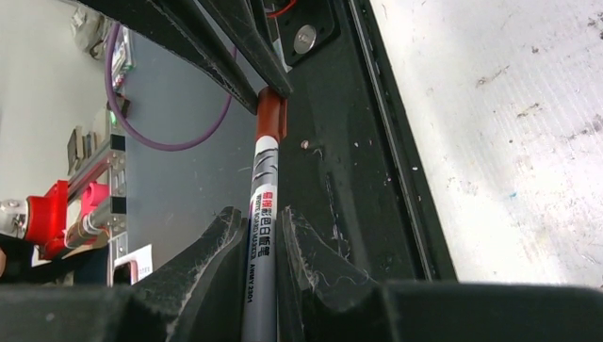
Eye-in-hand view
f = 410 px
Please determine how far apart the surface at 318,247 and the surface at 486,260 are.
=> 21.1 centimeters.
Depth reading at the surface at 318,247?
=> 10.0 centimeters.
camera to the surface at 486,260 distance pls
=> 27.3 centimeters.
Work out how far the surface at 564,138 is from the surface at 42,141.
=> 257.6 centimeters.
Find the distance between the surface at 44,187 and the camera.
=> 215.8 centimeters.
